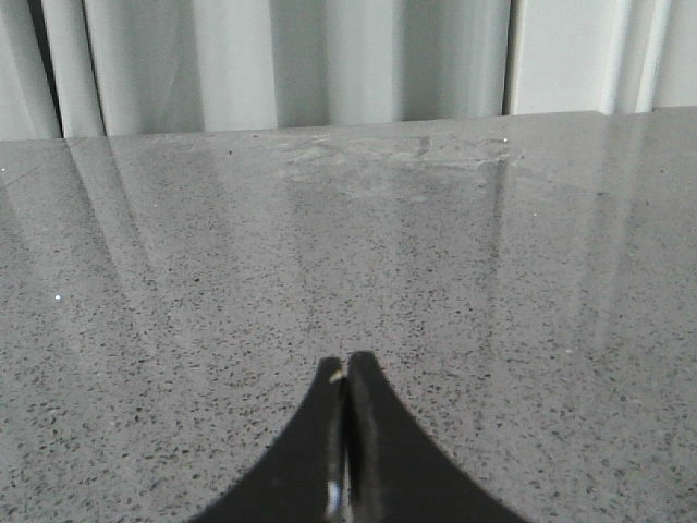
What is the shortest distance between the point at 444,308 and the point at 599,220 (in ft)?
0.573

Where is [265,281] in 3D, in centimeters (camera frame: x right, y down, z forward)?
(-5.0, 2.1, 33.7)

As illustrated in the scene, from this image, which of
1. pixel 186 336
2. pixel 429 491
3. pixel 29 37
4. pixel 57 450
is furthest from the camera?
pixel 29 37

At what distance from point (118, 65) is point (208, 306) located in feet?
1.594

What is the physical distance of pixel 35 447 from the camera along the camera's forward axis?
0.220 metres

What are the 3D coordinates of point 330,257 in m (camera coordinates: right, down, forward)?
(-0.010, 0.006, 0.363)

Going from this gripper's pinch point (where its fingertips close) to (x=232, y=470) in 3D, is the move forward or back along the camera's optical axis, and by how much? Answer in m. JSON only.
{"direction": "forward", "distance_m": 0.089}

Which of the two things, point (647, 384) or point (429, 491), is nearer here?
point (429, 491)

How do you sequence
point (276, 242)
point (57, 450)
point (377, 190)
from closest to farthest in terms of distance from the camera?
1. point (57, 450)
2. point (276, 242)
3. point (377, 190)

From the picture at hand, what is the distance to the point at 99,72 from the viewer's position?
2.203 feet

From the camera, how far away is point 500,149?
0.578 metres

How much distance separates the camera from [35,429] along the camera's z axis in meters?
0.229

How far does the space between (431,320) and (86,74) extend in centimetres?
59.1

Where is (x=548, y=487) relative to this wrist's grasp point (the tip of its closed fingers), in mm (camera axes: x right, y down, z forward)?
(69, 53, 76)

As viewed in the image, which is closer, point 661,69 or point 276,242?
point 276,242

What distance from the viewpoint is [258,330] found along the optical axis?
0.946ft

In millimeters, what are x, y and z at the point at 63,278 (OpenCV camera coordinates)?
(-184, 19, 354)

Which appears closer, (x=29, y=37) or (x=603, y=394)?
(x=603, y=394)

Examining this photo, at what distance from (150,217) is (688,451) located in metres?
0.392

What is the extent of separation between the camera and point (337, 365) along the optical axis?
0.109 m

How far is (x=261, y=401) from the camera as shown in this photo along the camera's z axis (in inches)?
9.38

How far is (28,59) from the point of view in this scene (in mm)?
663

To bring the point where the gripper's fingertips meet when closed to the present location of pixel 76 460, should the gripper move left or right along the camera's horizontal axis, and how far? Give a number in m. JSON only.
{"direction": "left", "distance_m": 0.109}

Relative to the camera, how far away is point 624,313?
0.946ft

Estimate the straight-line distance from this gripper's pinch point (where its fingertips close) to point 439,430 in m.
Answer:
0.116

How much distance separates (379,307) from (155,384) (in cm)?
12.3
